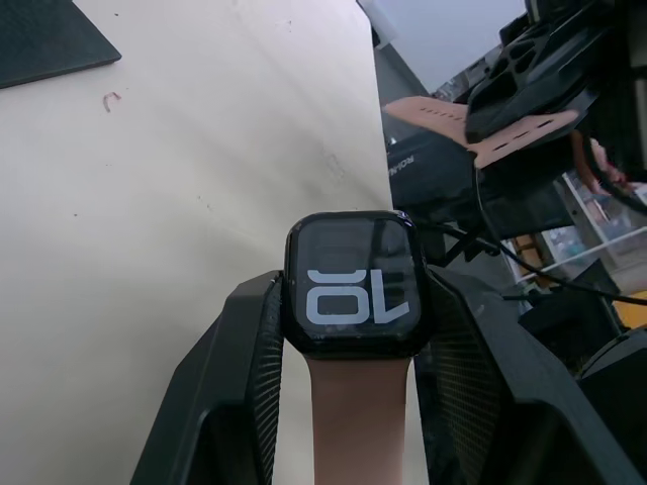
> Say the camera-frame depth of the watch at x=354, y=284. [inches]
3.6 inches
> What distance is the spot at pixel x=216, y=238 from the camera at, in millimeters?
156 millimeters
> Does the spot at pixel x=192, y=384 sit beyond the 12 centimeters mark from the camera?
no
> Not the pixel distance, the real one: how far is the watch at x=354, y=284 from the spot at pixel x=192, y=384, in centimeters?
4.2 centimeters
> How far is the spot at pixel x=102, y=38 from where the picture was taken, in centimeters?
15.9 centimeters
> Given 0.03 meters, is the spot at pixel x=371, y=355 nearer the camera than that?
no
